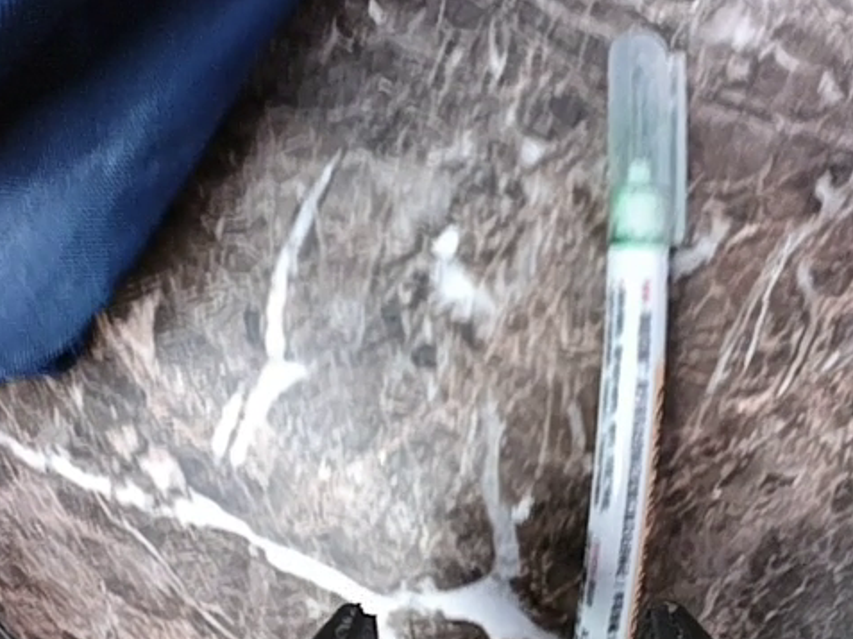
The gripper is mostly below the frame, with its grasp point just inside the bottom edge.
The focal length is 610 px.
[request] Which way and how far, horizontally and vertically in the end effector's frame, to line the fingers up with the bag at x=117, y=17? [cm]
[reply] It's 7.0 cm left and 10.0 cm up.
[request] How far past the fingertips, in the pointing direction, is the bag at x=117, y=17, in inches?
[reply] The bag at x=117, y=17: 1.5 in.
